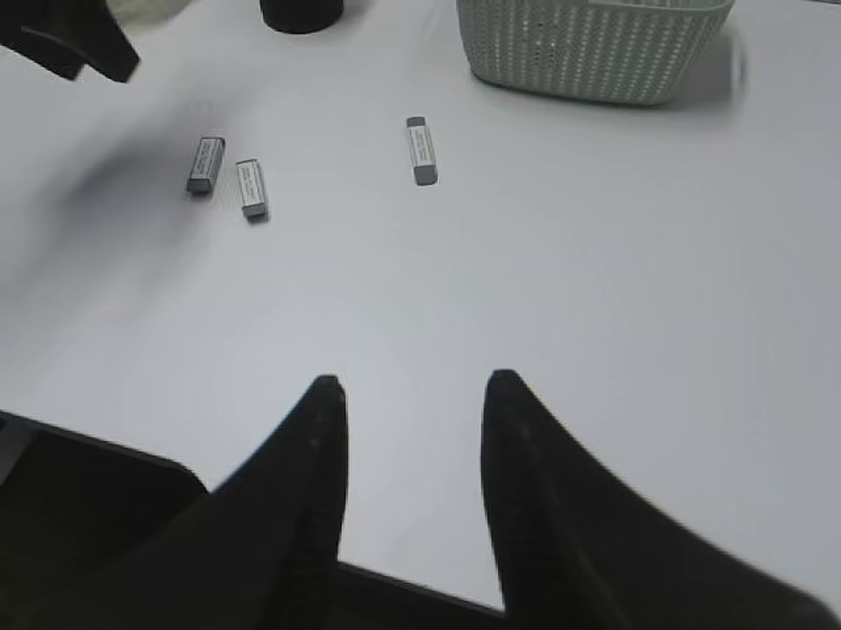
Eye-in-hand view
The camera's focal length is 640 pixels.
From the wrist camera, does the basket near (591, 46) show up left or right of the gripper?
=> right
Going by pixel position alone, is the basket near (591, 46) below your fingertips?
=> nope
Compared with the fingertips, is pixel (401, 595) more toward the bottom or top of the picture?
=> bottom
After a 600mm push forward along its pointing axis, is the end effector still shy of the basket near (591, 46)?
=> nope
